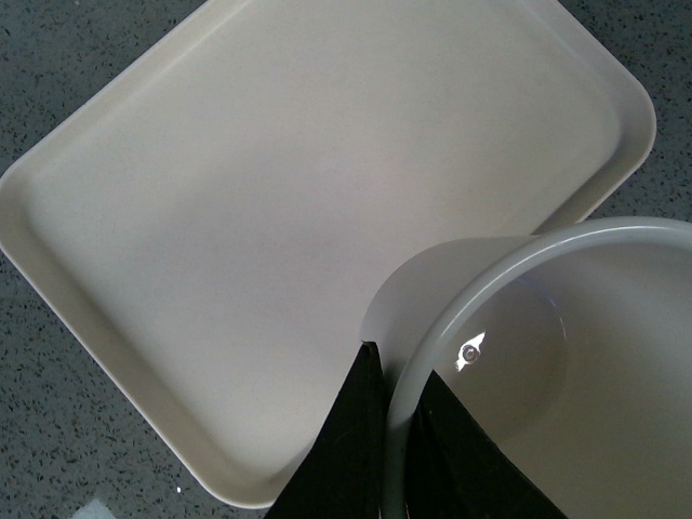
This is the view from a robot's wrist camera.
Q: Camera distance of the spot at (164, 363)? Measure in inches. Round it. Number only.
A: 9
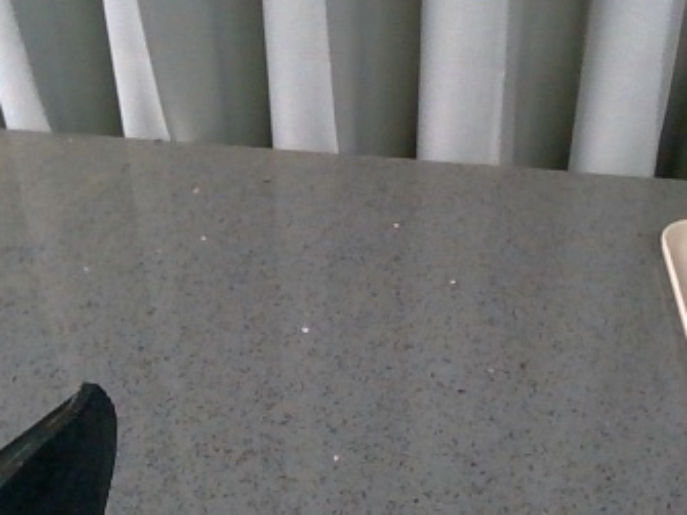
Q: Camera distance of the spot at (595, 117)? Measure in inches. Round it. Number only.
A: 26
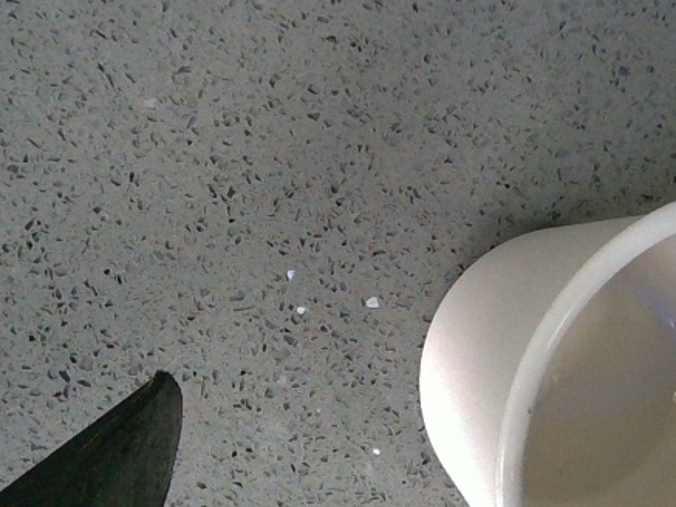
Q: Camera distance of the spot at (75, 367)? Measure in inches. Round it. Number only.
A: 7
